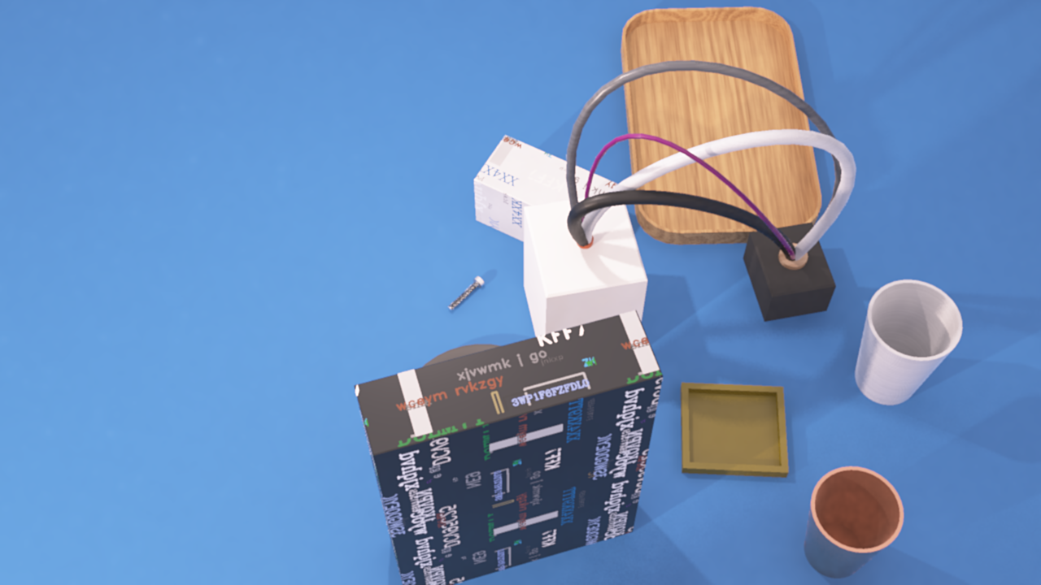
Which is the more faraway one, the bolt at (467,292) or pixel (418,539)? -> The bolt at (467,292).
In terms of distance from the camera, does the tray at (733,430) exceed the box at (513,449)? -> Yes.
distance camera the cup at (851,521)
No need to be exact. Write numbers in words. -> One hundred eighteen centimetres.
